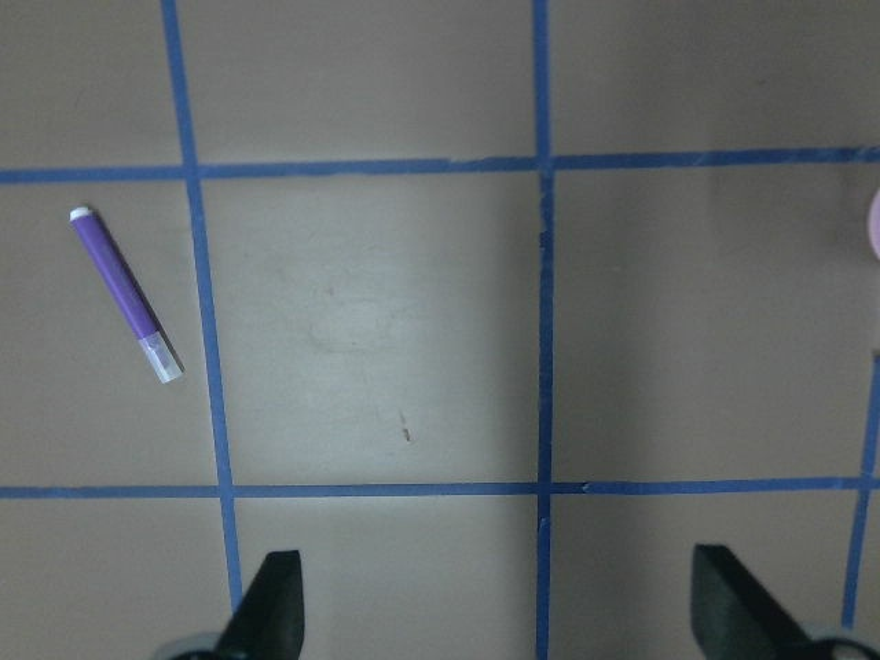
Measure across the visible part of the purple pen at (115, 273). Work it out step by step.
True size ≈ 13.3 cm
Opposite edges: (78, 208), (174, 378)
Apparent size = √((174 - 78)² + (378 - 208)²) = 195 px
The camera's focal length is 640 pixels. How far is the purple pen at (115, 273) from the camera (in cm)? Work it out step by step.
Distance from the camera = focal length · true size / apparent size = 640 · 13.3 / 195 = 43.7 cm
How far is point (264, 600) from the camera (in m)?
0.122
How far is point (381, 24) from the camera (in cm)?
41.2
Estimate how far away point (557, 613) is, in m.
0.508
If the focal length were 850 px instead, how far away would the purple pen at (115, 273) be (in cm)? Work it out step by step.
Distance from the camera = focal length · true size / apparent size = 850 · 13.3 / 195 = 58.0 cm
